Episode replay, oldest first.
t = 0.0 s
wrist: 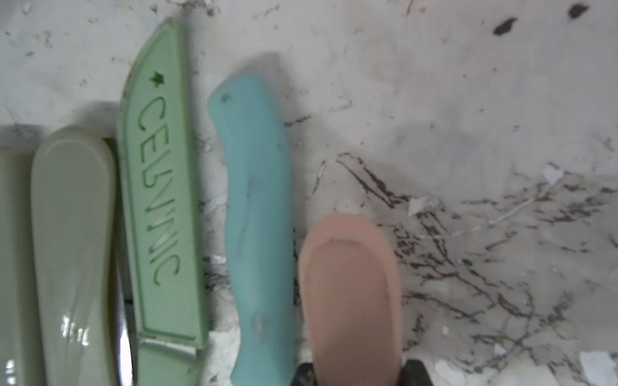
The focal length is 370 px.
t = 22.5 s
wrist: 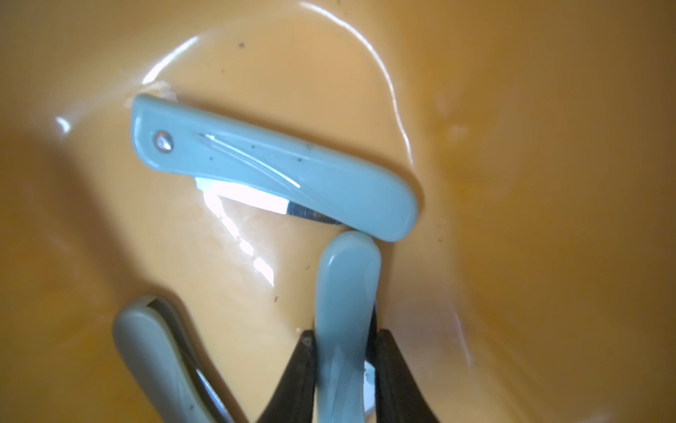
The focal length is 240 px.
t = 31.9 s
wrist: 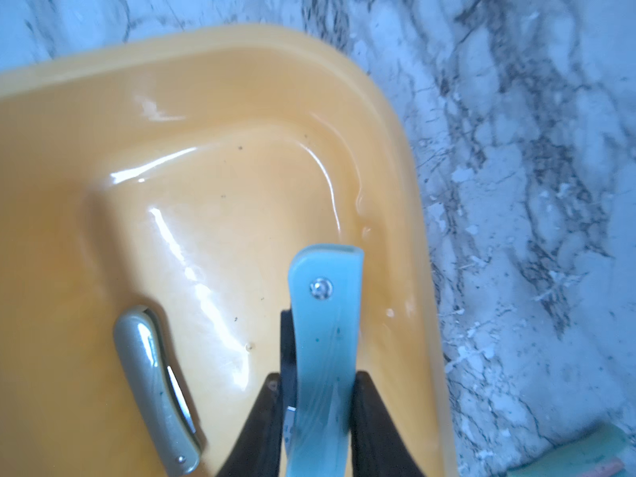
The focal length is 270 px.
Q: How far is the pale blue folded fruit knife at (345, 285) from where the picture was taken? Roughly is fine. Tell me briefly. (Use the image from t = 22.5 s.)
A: 3 inches from the camera.
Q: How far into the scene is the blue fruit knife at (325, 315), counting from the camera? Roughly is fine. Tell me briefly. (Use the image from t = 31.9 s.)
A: About 3 inches.
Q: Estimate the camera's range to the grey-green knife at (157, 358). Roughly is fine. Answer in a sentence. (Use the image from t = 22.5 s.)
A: It's about 3 inches away.
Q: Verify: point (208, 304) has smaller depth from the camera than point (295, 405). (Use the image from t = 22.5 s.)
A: no
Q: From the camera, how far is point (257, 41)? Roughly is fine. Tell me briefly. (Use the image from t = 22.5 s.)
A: 3 inches from the camera.
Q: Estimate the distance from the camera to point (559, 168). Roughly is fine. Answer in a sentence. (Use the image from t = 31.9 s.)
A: It's about 6 inches away.
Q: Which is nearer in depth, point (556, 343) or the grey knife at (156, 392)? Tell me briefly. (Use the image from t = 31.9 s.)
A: Should be the grey knife at (156, 392).
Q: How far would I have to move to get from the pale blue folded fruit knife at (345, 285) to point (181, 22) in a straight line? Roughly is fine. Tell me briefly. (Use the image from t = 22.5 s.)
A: Around 4 inches.
